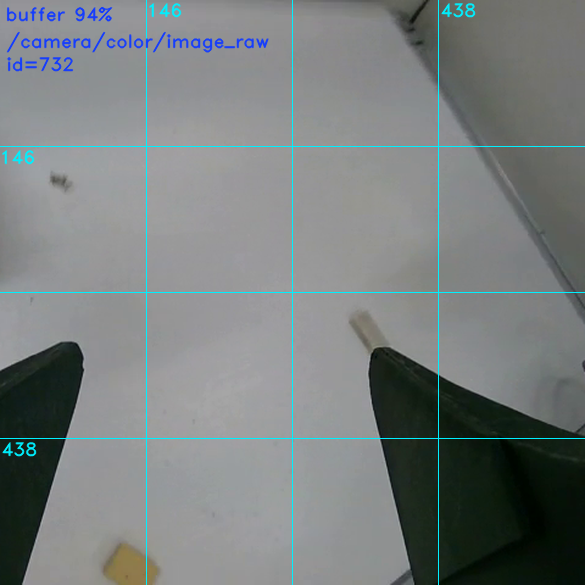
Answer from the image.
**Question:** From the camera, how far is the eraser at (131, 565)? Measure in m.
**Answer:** 0.325

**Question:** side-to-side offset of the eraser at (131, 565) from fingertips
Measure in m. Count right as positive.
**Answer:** -0.069

